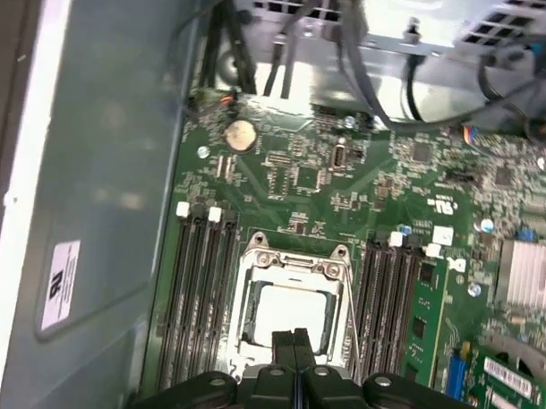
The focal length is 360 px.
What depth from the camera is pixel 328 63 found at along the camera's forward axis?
257 mm

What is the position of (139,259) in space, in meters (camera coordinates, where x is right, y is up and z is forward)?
(-0.077, -0.032, 0.203)

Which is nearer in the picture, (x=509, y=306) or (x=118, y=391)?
(x=118, y=391)

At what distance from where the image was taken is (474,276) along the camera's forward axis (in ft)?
0.780

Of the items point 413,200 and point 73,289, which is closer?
point 73,289

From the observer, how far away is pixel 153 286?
234 mm

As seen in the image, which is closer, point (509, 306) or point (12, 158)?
point (12, 158)

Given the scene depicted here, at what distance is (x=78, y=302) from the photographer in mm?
141

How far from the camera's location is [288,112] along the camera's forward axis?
242 mm

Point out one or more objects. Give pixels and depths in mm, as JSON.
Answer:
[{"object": "cover", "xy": [295, 257], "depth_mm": 232}, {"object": "cpu", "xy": [292, 310], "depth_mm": 228}]

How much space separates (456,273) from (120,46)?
23.6 centimetres

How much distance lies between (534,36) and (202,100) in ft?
0.721

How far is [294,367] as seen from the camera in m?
0.121

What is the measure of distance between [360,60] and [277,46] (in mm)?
96

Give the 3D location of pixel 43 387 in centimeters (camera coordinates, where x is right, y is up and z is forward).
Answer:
(-8.2, -6.6, 12.6)

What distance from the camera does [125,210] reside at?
174 mm

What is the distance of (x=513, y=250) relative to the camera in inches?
8.98

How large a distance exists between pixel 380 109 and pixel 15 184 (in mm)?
183
